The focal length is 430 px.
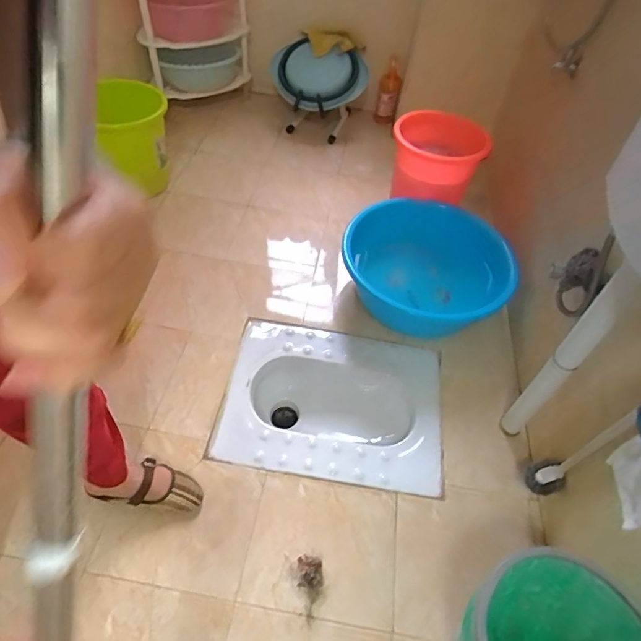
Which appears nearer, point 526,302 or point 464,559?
point 464,559

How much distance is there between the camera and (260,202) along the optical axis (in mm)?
1562

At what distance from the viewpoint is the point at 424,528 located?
0.90 m

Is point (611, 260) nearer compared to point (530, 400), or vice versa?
point (611, 260)

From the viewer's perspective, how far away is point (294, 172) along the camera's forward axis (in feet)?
5.90

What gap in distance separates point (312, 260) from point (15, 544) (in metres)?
2.17

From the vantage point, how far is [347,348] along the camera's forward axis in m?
1.24

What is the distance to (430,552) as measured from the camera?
0.86 metres

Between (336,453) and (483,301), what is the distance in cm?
63.0

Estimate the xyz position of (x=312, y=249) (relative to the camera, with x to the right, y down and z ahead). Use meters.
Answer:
(-0.049, -0.452, 2.735)

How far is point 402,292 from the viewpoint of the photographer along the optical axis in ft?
4.31

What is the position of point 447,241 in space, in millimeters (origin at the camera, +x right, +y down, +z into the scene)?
(373, -231, 1256)

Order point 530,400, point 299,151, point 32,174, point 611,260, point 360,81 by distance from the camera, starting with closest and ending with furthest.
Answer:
point 32,174 < point 611,260 < point 530,400 < point 360,81 < point 299,151

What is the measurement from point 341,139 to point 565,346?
130.3cm

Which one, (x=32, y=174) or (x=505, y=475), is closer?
(x=32, y=174)

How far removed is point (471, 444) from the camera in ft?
3.52

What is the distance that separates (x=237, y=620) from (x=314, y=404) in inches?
21.66

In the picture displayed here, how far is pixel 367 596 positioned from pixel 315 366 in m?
0.58

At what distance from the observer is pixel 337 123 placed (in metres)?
1.94

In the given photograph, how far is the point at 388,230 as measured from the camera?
1348mm

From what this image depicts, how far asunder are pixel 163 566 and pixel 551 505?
806mm

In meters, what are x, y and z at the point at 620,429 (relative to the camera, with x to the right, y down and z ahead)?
(0.515, 0.187, 0.735)

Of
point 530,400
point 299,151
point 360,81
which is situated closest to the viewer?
point 530,400
